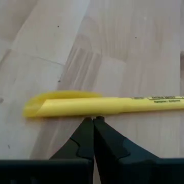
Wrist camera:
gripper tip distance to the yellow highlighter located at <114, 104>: 2 centimeters.
